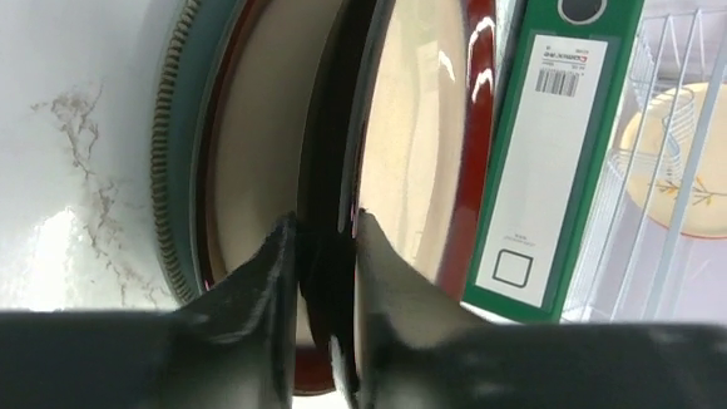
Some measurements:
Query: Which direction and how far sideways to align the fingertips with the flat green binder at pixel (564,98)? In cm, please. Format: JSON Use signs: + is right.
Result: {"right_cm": 16.3}
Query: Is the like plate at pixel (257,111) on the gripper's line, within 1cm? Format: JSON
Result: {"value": false}
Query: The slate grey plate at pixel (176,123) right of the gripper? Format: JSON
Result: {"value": false}
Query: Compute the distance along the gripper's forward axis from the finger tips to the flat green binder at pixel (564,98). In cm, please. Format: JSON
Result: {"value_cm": 17.0}
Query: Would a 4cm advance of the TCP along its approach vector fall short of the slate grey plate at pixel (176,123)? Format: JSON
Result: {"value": false}
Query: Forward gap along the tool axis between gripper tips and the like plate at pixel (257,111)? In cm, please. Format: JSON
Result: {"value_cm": 2.6}
